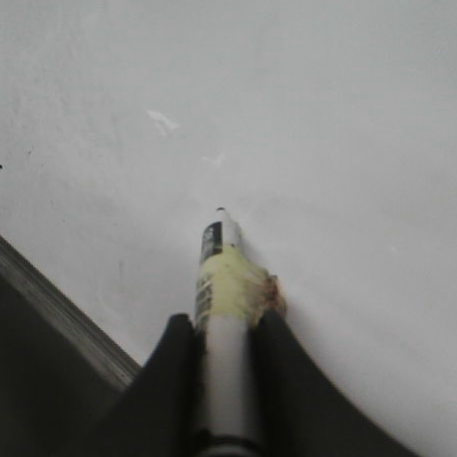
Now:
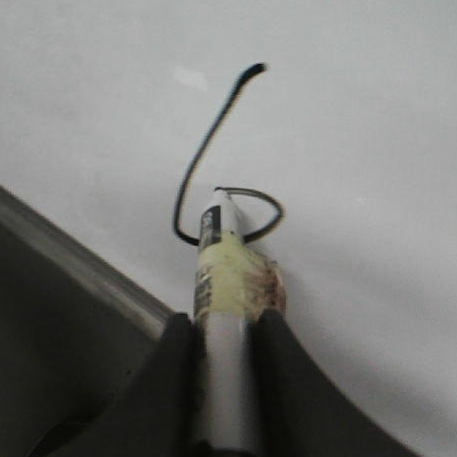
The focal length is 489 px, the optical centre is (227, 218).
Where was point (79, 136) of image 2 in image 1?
[112, 226]
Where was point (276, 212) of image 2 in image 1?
hidden
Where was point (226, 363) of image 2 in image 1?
moved
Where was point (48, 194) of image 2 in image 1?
[75, 275]
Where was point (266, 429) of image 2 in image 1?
on the gripper
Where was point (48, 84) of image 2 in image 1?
[91, 178]
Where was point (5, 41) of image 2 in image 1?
[59, 138]
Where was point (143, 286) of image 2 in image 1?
hidden
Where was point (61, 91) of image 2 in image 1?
[102, 185]
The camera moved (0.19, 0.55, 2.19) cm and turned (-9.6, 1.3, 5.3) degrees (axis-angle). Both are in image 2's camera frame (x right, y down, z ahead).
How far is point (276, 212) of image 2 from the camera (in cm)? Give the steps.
Match in image 1: hidden, so can't triangulate
Estimated depth ≈ 19.5 cm
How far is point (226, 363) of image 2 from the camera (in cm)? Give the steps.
Match in image 1: it moved, so can't triangulate
Estimated depth ≈ 9.6 cm
